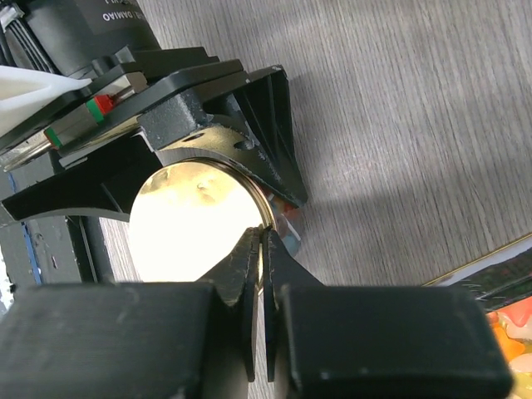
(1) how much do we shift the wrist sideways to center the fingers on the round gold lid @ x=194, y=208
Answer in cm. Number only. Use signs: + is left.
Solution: 3.3
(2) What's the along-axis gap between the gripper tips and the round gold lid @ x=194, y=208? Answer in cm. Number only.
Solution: 1.8
